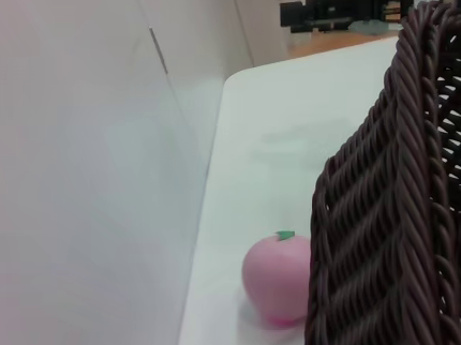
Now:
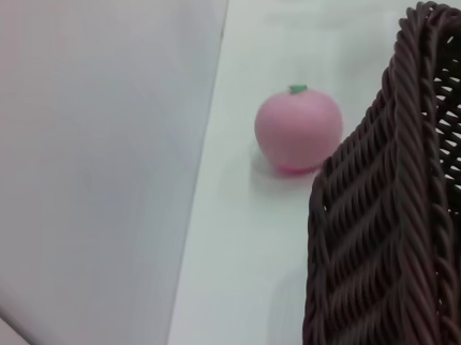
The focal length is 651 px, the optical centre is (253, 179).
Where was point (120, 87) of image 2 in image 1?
[100, 238]
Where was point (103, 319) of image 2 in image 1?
out of view
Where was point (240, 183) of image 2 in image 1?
[226, 334]
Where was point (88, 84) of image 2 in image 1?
[65, 237]
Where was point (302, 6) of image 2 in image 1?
[287, 147]
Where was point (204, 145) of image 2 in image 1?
[187, 291]
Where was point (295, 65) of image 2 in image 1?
[281, 206]
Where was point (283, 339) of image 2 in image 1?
out of view
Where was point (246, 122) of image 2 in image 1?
[231, 266]
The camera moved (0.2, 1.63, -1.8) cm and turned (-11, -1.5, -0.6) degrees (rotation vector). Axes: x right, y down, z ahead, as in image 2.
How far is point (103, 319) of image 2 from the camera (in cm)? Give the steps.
Match in image 1: out of view, so can't triangulate
Estimated depth ≈ 35.0 cm
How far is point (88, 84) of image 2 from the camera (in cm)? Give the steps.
Match in image 1: (65, 237)
Lens distortion: small
Without the rotation = (65, 237) rotated by (11, 1.5, 0.6) degrees = (83, 110)
Disparity in y = 110 - 84 = 26 px
Pixels from centre = 110 - 179 = -69 px
Depth = (focal length * move down - pixels from centre * move ahead) / disparity = (651 * 1.63 - (-69) * (-1.8)) / 26 = (1061.13 - 124.2) / 26 = 936.93 / 26 = 36.0 cm
